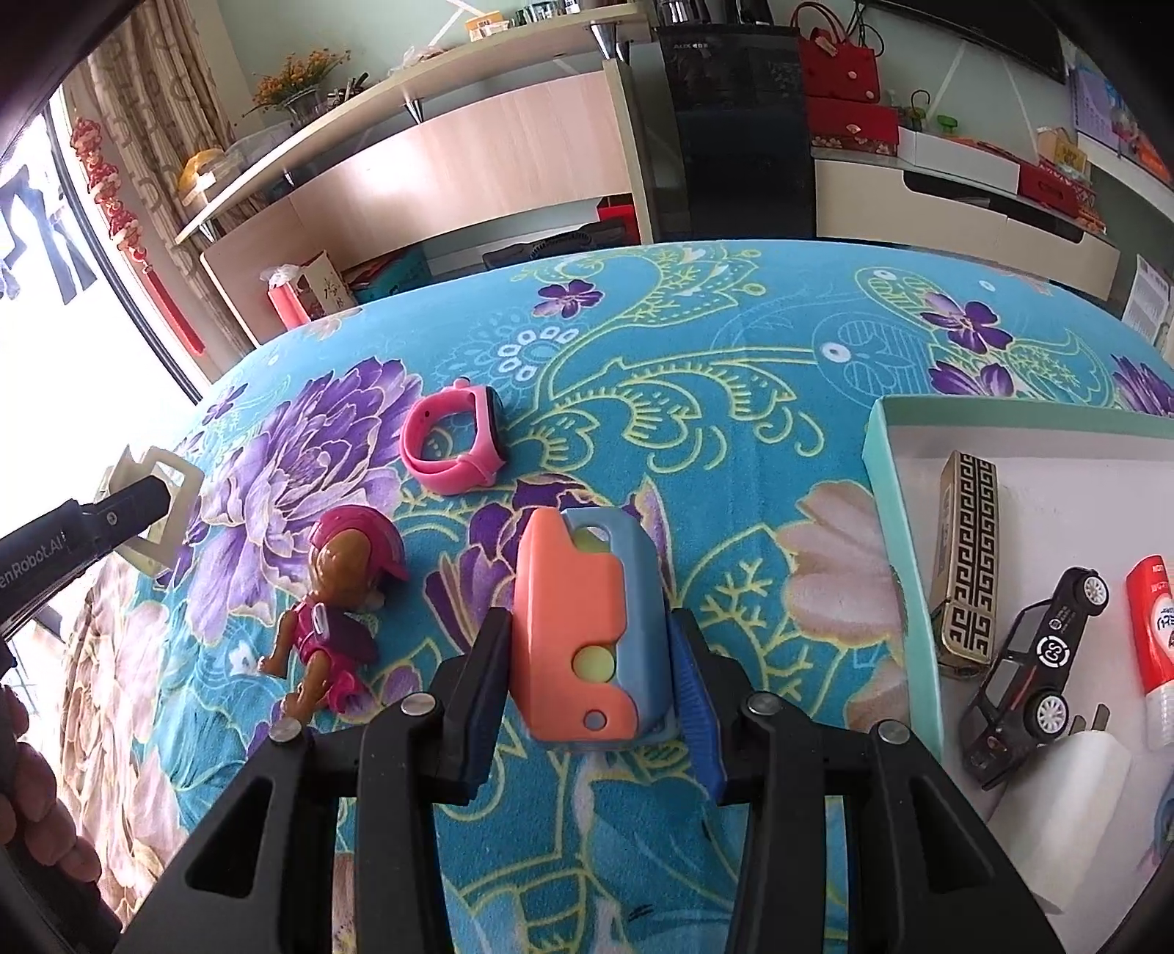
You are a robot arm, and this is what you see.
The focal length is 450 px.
If this photo were flipped left-to-right, on which side would the teal box at (x=890, y=412) appear, left or right?
left

From the middle of the image, which direction, left or right, should a sideways sweep go so that it reaches the border having never met the teal box at (x=890, y=412)?
left

